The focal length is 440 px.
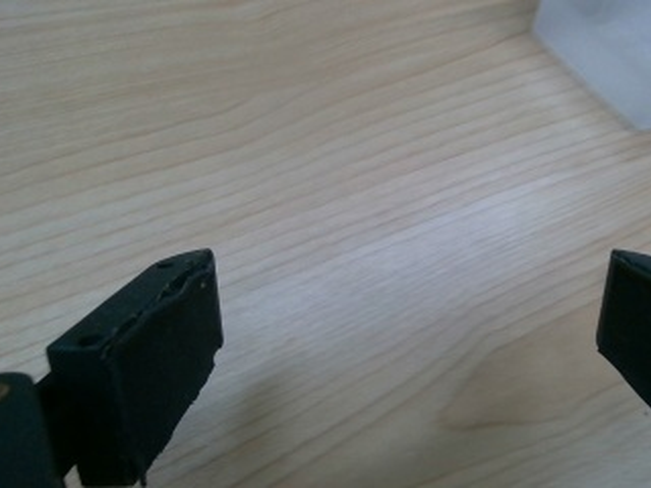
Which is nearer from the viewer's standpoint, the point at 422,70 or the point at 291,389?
the point at 291,389

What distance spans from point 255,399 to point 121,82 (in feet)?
0.437

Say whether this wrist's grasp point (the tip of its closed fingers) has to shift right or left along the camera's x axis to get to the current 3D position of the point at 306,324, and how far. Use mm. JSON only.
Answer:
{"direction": "left", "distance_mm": 25}

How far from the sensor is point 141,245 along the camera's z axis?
0.450 feet

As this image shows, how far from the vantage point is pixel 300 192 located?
14.6 cm

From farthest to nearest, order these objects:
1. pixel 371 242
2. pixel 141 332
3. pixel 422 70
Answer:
pixel 422 70
pixel 371 242
pixel 141 332

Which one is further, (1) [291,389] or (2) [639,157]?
(2) [639,157]

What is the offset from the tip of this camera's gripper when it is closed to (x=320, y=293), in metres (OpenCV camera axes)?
(-0.021, 0.007, 0.015)

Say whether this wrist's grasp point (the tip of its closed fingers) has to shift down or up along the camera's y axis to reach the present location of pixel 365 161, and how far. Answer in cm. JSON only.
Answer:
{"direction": "up", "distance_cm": 3.6}

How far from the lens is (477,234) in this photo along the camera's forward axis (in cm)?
13.5

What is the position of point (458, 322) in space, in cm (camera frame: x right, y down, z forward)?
(3.7, 2.2, 12.0)

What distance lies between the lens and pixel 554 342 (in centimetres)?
11.6

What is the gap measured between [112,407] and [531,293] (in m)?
0.108

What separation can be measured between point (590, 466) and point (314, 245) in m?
0.093

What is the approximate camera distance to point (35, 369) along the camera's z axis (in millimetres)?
119

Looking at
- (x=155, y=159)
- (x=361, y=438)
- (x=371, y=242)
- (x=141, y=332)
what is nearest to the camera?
(x=141, y=332)

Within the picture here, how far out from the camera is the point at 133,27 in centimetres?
19.4

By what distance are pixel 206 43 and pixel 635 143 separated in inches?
6.82

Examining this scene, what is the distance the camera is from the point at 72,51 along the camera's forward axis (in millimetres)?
186

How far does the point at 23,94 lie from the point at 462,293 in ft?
0.568

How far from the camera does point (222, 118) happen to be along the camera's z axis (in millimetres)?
164

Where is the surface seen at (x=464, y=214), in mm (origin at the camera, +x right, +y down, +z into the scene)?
(45, -10, 139)

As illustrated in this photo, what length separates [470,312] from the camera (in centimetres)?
12.2

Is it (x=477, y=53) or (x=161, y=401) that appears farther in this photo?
(x=477, y=53)

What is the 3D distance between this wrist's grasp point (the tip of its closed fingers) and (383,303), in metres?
0.016

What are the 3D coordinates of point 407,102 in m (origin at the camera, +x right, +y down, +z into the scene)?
(0.032, -0.054, 0.166)

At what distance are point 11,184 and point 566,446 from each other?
18.1 cm
